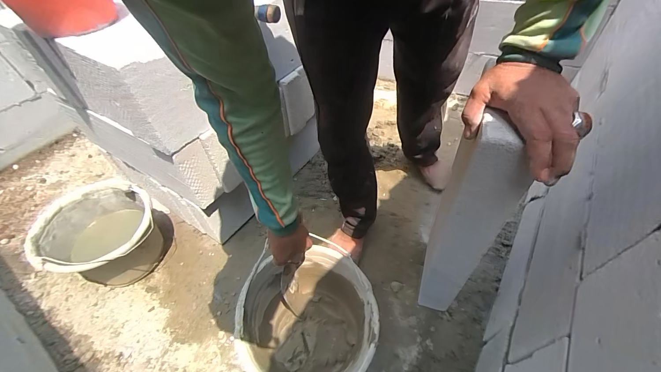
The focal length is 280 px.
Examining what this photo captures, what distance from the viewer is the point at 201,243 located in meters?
0.930

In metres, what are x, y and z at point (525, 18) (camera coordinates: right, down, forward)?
(0.225, -0.193, 0.328)

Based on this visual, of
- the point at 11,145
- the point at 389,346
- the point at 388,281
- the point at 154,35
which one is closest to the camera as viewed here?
the point at 154,35

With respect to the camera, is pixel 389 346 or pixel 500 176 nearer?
pixel 500 176

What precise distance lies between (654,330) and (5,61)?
1.806 metres

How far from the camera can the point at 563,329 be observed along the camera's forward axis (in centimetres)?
35.7

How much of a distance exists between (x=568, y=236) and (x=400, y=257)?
1.520 ft

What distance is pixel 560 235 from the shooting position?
501 mm

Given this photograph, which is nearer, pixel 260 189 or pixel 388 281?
pixel 260 189

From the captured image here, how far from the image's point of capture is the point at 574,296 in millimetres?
364

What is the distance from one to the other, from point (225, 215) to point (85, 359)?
1.605 ft

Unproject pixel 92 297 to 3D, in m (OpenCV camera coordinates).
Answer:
(-0.703, 0.329, 0.839)

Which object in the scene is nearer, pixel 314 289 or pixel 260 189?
pixel 260 189

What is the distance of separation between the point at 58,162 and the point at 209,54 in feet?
4.596

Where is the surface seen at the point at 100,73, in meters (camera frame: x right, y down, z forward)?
(-0.450, -0.221, 0.556)

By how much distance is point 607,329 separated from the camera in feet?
0.927

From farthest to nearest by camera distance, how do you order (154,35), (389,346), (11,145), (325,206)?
(11,145)
(325,206)
(389,346)
(154,35)

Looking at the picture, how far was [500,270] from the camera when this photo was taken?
0.810 metres

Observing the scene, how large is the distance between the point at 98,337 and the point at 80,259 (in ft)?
0.768

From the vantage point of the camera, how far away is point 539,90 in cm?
32.4

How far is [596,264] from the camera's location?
0.354 m

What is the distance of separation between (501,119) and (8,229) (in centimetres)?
149.6

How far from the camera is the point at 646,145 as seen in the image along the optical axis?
1.203 ft
